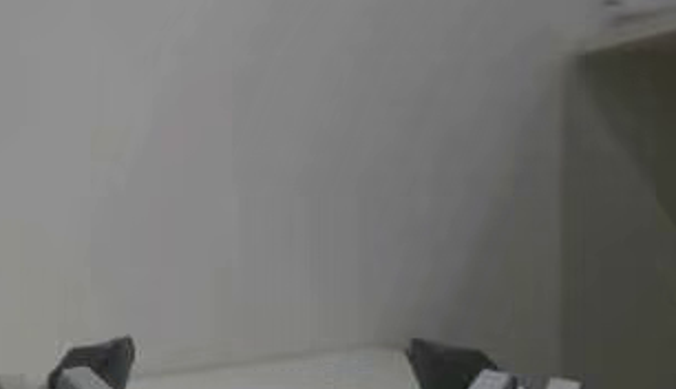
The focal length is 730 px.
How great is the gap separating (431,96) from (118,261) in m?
0.366

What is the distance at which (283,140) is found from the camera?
721mm

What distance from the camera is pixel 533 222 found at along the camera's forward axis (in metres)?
0.839

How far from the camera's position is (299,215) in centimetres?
73.3

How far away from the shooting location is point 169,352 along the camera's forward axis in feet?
2.260

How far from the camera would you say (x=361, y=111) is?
0.751 metres

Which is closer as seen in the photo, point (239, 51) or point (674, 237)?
point (239, 51)

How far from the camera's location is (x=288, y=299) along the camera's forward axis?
28.88 inches

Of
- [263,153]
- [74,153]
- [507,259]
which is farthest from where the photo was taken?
[507,259]

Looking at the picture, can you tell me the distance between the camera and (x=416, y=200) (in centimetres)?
78.2

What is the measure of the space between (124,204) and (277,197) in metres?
0.151

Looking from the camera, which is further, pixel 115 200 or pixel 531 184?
pixel 531 184

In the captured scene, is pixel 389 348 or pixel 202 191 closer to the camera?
pixel 202 191

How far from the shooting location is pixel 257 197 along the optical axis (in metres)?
0.714

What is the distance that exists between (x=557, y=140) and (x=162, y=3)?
18.13 inches

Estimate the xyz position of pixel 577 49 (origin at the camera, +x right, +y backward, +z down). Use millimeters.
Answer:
(262, -843, -161)

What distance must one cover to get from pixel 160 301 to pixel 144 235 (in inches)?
2.60

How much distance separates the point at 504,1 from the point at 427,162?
0.195 m

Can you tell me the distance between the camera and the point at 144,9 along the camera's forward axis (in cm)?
65.8

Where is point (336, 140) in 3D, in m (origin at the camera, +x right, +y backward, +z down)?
(-0.004, -0.742, -0.055)

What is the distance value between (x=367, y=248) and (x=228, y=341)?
0.172 m

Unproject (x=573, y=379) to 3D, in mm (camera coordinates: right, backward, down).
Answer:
(265, -875, 211)

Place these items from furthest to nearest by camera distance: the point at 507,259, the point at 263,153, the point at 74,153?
the point at 507,259
the point at 263,153
the point at 74,153
